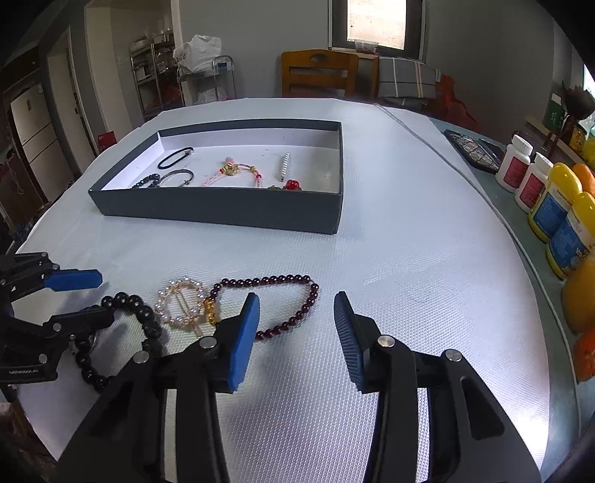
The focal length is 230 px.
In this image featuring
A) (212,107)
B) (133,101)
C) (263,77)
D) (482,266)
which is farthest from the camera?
(133,101)

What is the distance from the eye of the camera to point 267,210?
6.94 inches

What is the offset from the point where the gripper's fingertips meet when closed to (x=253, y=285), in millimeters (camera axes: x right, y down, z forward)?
(-30, -8, 25)

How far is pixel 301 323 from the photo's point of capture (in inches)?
5.41

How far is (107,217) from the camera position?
0.22 m

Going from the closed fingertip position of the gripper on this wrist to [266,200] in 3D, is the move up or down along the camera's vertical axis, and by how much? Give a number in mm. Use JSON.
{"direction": "up", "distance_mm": 69}

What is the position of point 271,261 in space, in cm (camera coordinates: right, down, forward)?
(-1.8, 1.3, 17.0)

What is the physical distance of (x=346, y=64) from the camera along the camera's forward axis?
2.788ft

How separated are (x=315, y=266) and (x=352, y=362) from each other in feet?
0.31

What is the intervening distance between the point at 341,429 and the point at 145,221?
0.25m

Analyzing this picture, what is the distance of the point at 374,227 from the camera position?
0.629 feet

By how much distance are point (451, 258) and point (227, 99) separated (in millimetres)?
1373

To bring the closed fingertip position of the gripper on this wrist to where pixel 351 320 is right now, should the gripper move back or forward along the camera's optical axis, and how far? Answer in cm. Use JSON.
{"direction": "back", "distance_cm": 3.7}

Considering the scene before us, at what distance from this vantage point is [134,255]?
0.577 ft

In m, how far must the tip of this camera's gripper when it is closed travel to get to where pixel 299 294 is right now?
0.02

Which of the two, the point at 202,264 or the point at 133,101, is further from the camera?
the point at 133,101

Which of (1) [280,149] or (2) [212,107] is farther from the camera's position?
(2) [212,107]

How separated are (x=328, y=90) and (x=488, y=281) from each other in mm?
1191

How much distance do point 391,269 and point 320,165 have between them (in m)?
0.15

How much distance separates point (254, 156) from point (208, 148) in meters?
0.09

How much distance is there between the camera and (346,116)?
15.93 inches

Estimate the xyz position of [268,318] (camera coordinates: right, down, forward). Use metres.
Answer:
(-0.017, 0.048, 0.139)

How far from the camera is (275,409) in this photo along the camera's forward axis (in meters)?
0.10

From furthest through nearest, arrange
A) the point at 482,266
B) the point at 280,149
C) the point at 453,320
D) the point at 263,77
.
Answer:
1. the point at 263,77
2. the point at 280,149
3. the point at 482,266
4. the point at 453,320

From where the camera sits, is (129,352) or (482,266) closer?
(129,352)

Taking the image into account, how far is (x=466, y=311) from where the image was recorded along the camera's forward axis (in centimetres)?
13.2

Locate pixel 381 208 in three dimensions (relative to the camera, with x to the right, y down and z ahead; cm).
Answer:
(8.4, -3.4, 20.9)
